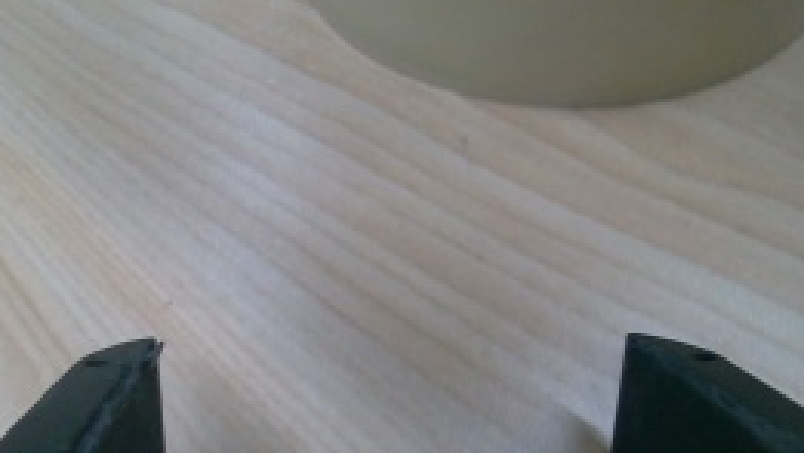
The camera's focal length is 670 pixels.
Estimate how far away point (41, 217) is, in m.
0.14
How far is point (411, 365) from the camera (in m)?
0.12
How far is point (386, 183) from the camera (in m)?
0.14
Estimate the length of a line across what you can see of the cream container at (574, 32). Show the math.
Physical size ≈ 9.9 cm
Edge pixels: (340, 33), (799, 33)
Size in pixels = 799 - 340 = 459 px
